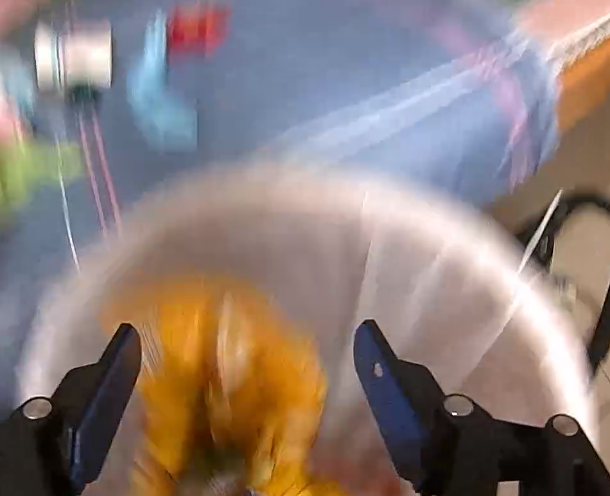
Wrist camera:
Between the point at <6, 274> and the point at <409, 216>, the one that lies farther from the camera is the point at <6, 274>.
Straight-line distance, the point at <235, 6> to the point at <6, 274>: 361 millimeters.
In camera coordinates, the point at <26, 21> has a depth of 544 millimeters.
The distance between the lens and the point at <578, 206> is 352 millimeters.
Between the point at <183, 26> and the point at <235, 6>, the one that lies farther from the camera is the point at <235, 6>.
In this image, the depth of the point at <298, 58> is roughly 312 millimeters.
